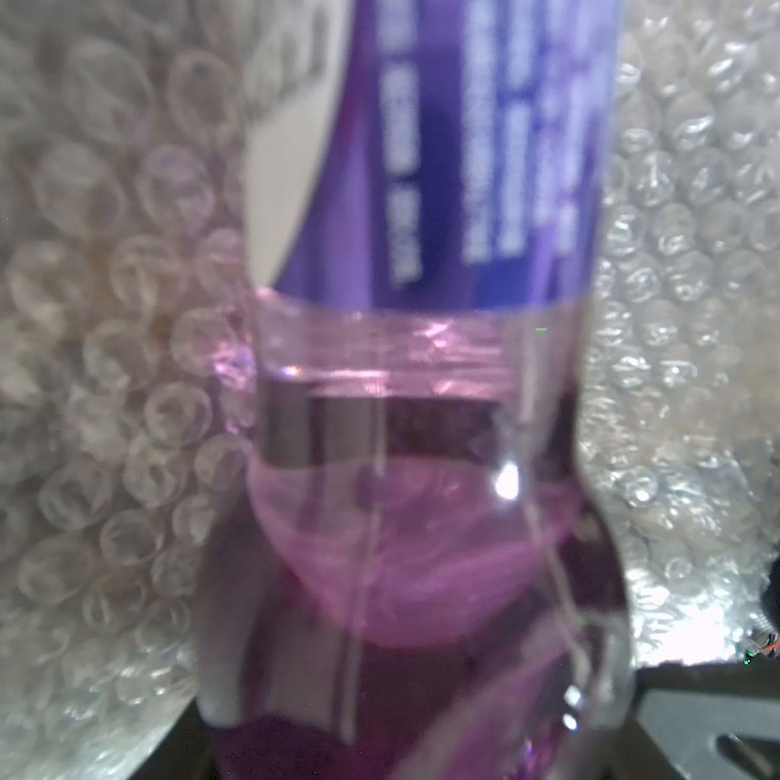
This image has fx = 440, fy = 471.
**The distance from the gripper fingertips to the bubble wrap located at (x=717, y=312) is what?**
~109 millimeters.

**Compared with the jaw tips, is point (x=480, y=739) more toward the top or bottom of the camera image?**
Bottom.

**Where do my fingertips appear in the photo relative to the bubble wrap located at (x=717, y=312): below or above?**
Below.

